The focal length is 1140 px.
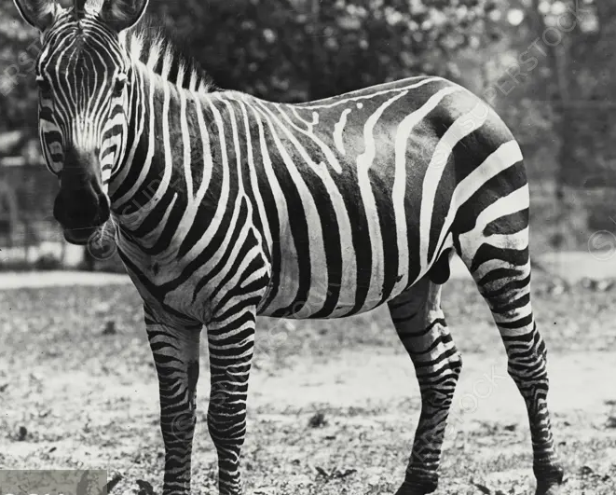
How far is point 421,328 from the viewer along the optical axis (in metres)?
5.98

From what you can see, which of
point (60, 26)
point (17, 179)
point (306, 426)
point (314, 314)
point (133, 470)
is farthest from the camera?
point (17, 179)

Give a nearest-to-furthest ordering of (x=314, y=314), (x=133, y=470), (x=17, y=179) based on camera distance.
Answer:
(x=314, y=314), (x=133, y=470), (x=17, y=179)

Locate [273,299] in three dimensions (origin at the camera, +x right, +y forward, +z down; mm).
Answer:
(-158, 5179, 238)

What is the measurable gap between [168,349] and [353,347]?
5.98 m

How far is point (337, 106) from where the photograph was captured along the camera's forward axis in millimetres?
5653

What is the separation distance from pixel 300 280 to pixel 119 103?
1246 mm

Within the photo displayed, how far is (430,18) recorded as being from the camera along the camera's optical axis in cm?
1489

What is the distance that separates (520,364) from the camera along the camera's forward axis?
5936mm

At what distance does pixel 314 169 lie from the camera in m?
5.24

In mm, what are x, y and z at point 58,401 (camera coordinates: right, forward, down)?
(-1902, 8561, 1171)

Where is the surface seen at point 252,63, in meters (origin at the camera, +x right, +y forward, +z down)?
(-0.70, 14.25, -2.30)

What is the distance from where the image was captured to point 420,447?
19.3 ft

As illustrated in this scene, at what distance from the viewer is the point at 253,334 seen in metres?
4.91

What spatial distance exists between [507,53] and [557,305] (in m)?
35.5

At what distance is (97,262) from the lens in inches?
689

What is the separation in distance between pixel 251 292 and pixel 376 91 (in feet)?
5.09

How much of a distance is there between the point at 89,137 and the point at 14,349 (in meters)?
6.83

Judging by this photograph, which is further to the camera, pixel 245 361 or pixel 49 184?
pixel 49 184

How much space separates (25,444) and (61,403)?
1.27 metres

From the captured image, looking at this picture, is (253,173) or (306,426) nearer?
(253,173)

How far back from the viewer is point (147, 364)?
32.9ft
